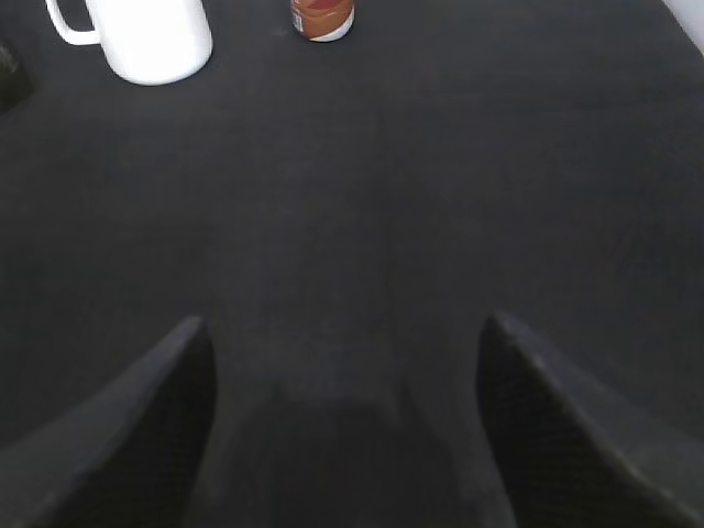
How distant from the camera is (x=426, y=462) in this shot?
22.6 cm

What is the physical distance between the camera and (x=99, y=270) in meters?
0.303

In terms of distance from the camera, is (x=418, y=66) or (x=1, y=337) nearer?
(x=1, y=337)

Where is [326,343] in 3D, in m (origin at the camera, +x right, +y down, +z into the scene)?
(-0.014, 0.049, 0.264)

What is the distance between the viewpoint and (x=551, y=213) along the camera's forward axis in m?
0.311

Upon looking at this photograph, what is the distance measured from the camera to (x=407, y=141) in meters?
0.361

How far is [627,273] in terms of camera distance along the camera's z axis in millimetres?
282

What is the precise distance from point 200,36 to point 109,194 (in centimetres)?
15.3

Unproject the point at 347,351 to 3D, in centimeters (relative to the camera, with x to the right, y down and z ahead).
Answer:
(-0.4, 5.2, 26.1)

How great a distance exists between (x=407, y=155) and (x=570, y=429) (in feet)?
0.939

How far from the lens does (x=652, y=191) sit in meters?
0.318

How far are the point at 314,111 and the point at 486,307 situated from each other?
0.196 metres

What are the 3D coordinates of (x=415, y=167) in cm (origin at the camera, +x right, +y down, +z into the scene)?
(3.9, -4.9, 34.3)

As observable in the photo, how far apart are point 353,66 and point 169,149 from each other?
15.5 centimetres

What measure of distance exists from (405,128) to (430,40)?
0.114 metres

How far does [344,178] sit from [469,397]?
158mm

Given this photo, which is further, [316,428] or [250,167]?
[250,167]

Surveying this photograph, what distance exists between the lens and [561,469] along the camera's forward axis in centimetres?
8.0

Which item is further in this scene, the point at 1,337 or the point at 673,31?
the point at 673,31

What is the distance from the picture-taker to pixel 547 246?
29.6 cm

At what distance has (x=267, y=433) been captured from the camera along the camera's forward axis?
0.237 metres
